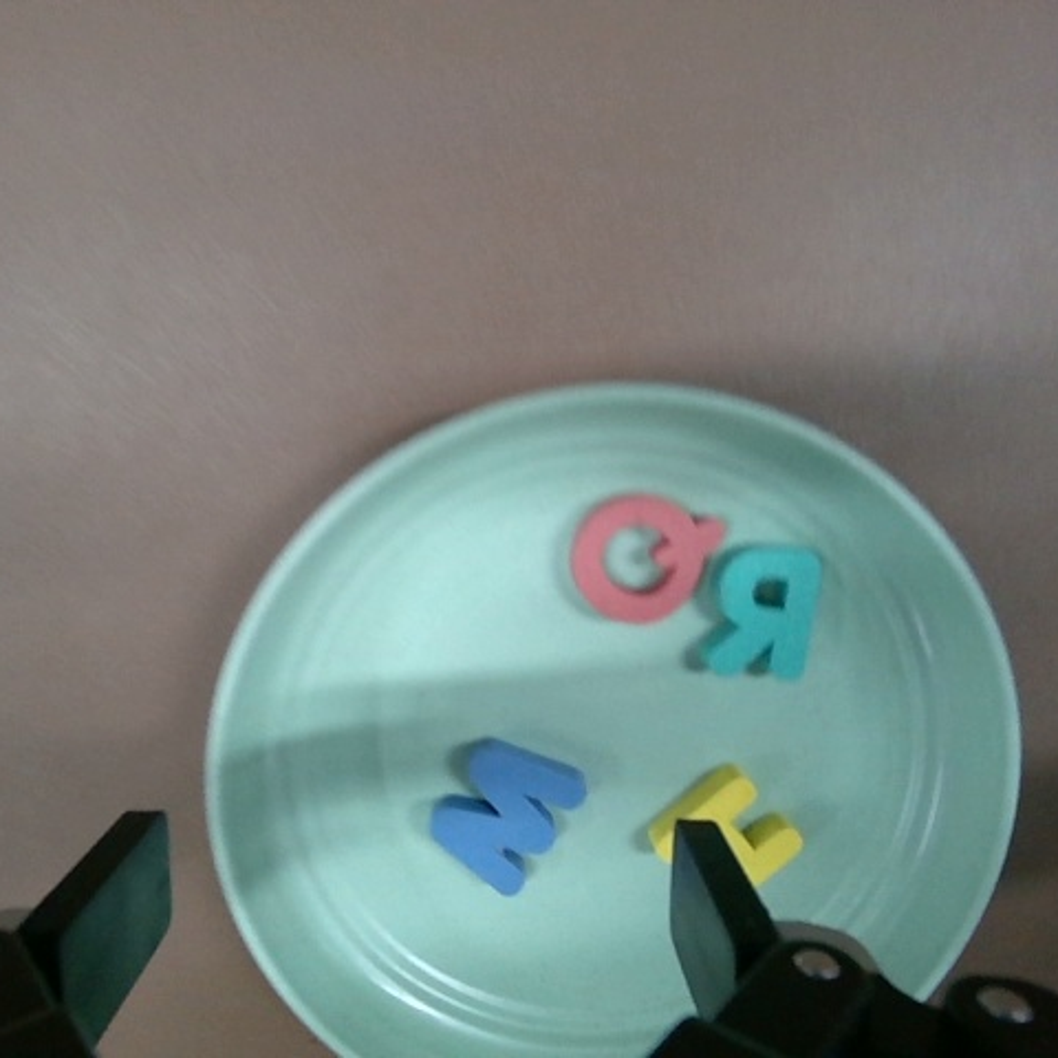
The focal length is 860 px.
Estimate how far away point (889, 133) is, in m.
0.21
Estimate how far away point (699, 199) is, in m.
0.21
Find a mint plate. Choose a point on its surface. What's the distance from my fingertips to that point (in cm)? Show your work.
Where the fingertips would meet: at (422, 861), depth ≈ 16.4 cm
Mint plate: at (404, 640), depth ≈ 22.3 cm
Ahead = object depth − fingertip depth = 22.3 − 16.4 = 5.9 cm
Right of the fingertips ≈ -0.8 cm
Down from the fingertips ≈ -3.6 cm
Total distance = √(ahead² + right² + down²) = √(5.9² + (-0.8)² + (-3.6)²) = 7.0 cm
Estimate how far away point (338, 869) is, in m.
0.23
